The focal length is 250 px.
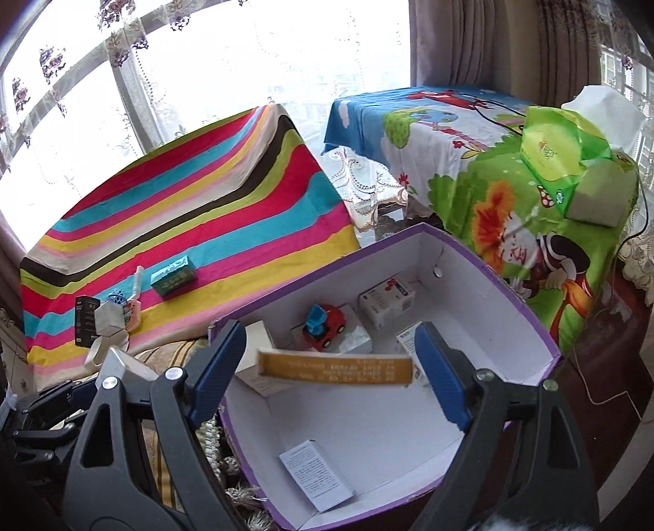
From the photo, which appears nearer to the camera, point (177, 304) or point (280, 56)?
point (177, 304)

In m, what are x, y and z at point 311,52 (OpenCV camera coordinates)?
(-0.059, -0.605, 0.571)

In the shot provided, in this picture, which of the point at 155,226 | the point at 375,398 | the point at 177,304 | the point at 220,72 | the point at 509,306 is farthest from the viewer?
the point at 220,72

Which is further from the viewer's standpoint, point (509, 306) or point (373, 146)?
point (373, 146)

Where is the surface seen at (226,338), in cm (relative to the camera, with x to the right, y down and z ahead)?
(-4.4, 3.5, 9.5)

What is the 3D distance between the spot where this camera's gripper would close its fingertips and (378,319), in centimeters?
20.2

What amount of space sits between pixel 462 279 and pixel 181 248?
1.464 ft

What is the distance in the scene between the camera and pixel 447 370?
0.253ft

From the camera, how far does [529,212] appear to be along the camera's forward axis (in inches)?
8.25

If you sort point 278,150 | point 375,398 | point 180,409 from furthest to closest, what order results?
point 278,150
point 375,398
point 180,409

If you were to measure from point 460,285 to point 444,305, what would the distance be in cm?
5.8

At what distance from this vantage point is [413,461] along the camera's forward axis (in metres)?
0.20

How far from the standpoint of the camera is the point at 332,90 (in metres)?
0.67

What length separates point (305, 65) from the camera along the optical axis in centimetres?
59.6

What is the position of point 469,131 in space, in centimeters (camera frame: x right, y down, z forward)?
(21.2, -18.9, 31.2)

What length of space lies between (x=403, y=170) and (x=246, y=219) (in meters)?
0.29

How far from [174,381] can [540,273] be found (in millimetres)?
332

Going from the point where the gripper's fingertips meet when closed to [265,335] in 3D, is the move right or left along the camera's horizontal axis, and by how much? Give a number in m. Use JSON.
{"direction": "left", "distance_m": 0.072}

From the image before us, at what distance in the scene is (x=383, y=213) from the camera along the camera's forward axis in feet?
3.85

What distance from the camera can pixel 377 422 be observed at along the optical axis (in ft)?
0.81

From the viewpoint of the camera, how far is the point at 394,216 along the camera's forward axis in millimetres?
1168

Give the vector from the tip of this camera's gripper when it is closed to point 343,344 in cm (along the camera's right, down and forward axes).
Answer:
(1.4, 7.5, 16.6)

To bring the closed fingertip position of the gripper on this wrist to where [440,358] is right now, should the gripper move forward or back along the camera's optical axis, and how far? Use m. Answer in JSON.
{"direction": "back", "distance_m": 0.045}

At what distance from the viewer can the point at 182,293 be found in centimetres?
31.0

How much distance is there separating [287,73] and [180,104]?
337 mm

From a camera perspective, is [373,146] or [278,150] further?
[373,146]

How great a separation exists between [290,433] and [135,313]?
271 millimetres
